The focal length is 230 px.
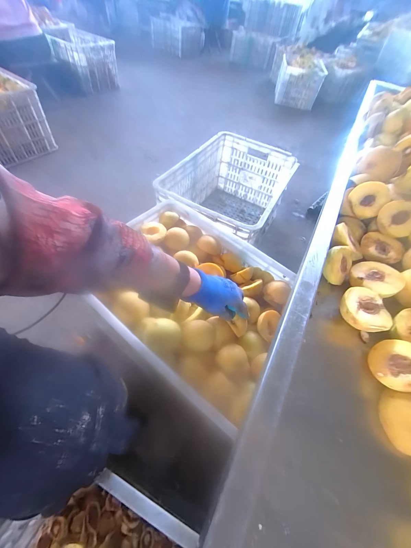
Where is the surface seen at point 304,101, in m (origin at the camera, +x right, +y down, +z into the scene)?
(0.893, -1.551, 2.063)

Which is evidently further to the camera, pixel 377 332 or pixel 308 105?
pixel 308 105

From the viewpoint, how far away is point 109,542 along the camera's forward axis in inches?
15.81

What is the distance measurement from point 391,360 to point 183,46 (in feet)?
9.056

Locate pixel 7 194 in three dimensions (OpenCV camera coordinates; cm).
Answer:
(-16.0, -6.4, 18.6)

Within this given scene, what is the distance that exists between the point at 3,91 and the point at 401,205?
147.1cm

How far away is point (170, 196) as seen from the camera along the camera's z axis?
2.266ft

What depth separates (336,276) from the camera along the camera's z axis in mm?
356

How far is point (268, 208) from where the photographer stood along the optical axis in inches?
26.70

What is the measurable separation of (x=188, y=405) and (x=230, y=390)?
0.084 m

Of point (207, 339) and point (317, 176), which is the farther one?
point (317, 176)

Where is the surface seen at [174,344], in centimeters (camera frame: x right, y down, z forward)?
(-6.2, 14.1, 45.9)

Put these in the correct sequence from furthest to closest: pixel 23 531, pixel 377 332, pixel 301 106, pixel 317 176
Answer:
pixel 301 106 → pixel 317 176 → pixel 23 531 → pixel 377 332

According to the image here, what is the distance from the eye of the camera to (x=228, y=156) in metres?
1.021

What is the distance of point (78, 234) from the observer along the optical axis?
0.248 m

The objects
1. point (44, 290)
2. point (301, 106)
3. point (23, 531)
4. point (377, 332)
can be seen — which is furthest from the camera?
point (301, 106)

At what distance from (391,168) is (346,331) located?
1.174ft

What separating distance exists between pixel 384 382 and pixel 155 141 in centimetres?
145.9

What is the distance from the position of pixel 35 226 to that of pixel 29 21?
63.64 inches

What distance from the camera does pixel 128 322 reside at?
462mm

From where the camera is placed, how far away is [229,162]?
1042mm

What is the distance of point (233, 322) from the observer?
47.3 centimetres

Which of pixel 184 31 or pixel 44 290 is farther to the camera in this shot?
pixel 184 31
